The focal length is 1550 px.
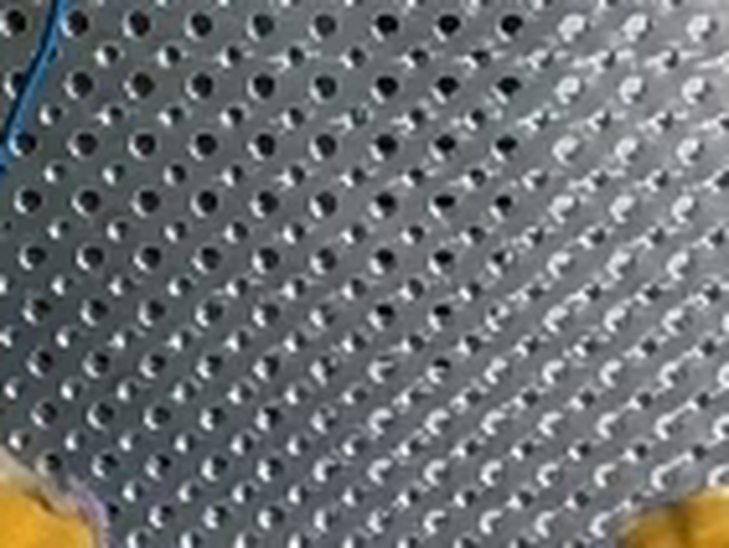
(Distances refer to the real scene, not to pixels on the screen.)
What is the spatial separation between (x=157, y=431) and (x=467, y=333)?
11.6 centimetres

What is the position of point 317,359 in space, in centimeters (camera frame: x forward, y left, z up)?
(53.9, 1.6, -3.0)

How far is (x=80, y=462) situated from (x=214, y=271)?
9.1cm

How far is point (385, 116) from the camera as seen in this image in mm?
507

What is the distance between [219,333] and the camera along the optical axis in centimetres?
53.7

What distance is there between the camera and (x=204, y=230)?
524 millimetres

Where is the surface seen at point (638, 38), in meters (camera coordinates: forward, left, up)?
(0.496, -0.087, 0.074)

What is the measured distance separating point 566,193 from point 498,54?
0.053m

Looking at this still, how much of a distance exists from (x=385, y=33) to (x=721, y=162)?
0.385ft

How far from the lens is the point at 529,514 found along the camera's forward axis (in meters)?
0.559

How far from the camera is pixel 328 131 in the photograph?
20.09 inches

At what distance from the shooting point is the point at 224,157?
515mm

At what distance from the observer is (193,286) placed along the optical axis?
532 millimetres

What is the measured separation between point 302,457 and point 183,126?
12.7cm

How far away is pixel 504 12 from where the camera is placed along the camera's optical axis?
1.622ft

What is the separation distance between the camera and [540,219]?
20.39 inches

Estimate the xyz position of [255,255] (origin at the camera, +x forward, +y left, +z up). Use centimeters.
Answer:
(52.7, 3.7, 0.6)

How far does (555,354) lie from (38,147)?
0.188 metres
